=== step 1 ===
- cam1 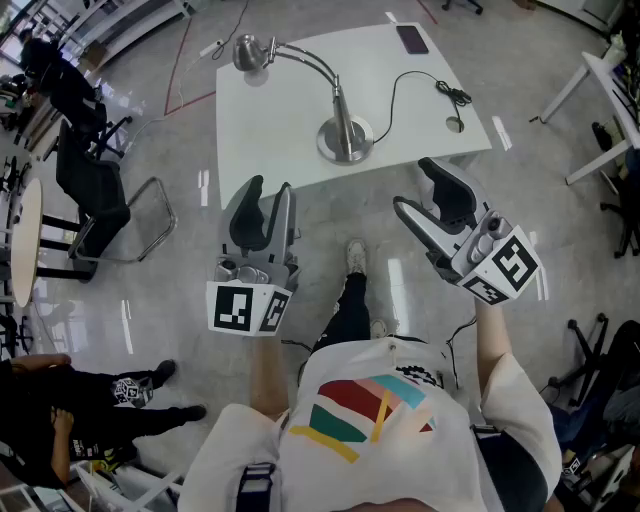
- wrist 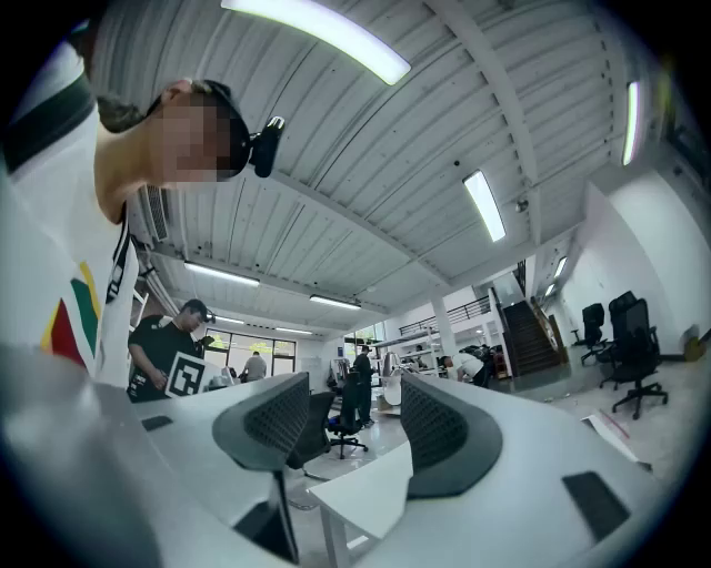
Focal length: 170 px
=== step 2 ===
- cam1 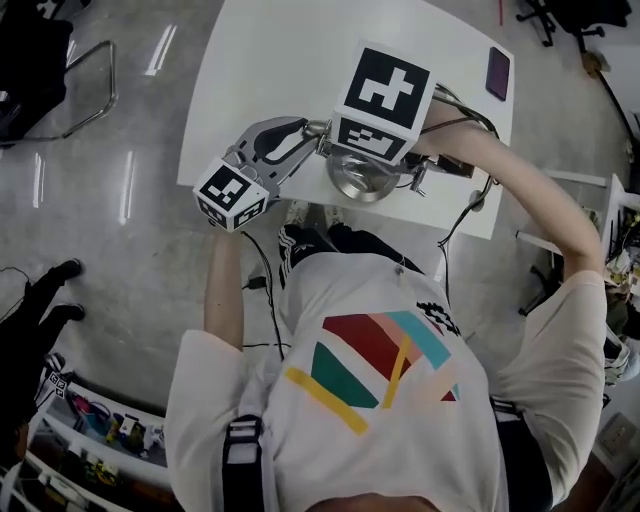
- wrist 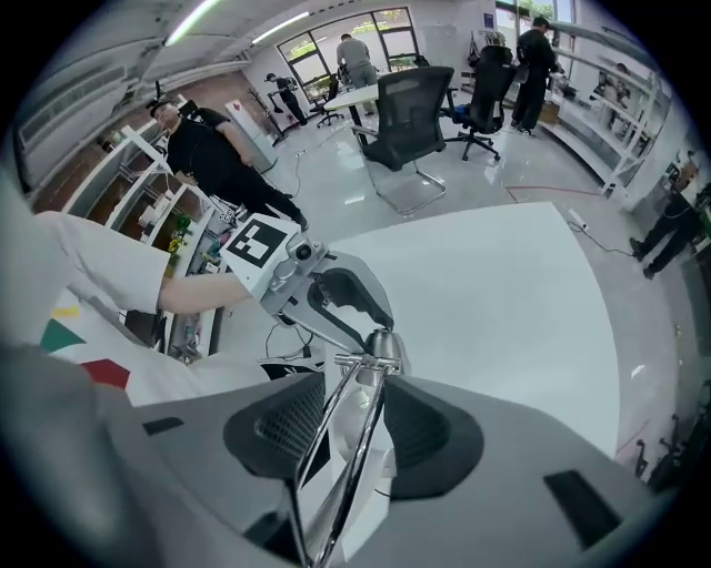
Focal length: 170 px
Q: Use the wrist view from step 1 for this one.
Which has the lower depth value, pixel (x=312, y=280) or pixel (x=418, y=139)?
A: Pixel (x=418, y=139) sits closer.
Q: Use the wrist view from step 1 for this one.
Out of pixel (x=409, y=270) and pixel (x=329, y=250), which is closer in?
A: It looks like pixel (x=329, y=250) is nearer.
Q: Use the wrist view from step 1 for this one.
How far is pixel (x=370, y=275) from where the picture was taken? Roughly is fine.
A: 3.1m from the camera.
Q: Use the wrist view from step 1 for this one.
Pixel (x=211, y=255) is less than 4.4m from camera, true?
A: Yes
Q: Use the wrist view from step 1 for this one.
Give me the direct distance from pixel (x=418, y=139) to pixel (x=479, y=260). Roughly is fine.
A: Approximately 2.6m.
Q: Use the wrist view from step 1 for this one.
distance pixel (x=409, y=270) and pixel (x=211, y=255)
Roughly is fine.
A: Close to 3.4m.
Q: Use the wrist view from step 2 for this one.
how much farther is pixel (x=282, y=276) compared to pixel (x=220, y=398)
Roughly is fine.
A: I'd say 0.1m.
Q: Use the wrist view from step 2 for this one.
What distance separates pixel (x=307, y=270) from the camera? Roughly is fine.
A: Its depth is about 0.2m.
